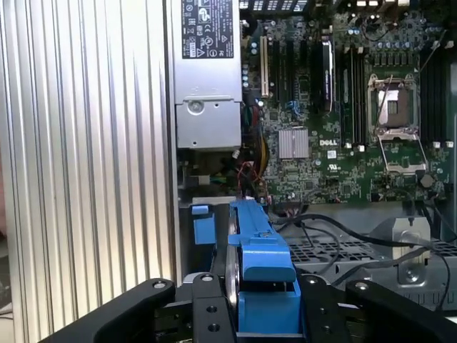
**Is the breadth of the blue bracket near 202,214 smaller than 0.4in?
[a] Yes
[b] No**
[b] No

